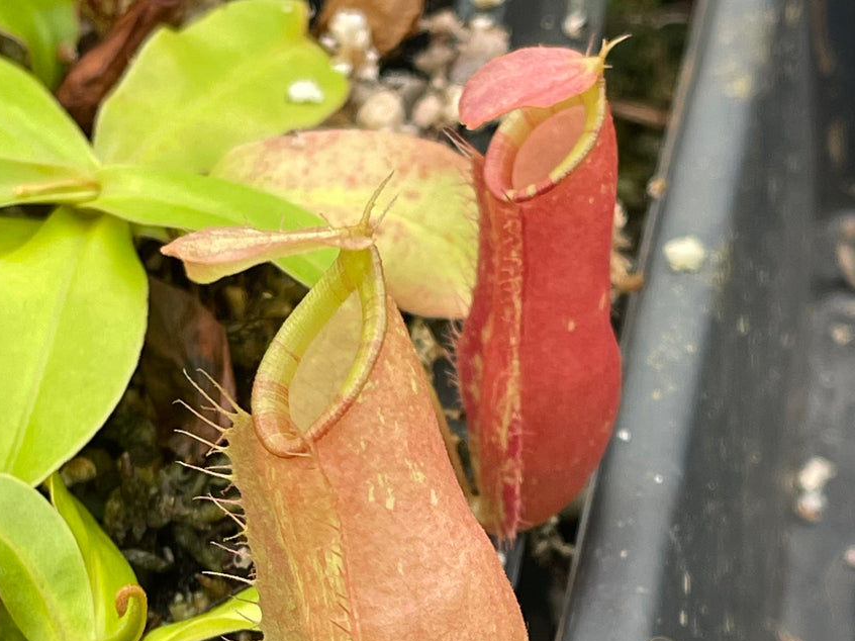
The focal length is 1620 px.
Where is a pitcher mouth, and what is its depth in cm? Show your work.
Pixel: (320, 356)
Opposite edges: (270, 451), (375, 249)
Span in pixels = sqrt((375 - 270)**2 + (451 - 249)**2) = 228 px
Real span ~ 2.1 cm
Depth = focal length * real span / span in pixels = 1620 * 2.1 / 228 = 14.9 cm
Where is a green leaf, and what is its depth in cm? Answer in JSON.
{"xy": [42, 348], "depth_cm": 20.1}
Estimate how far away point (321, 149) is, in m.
0.22
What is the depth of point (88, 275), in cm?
20.8
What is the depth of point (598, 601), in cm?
20.3
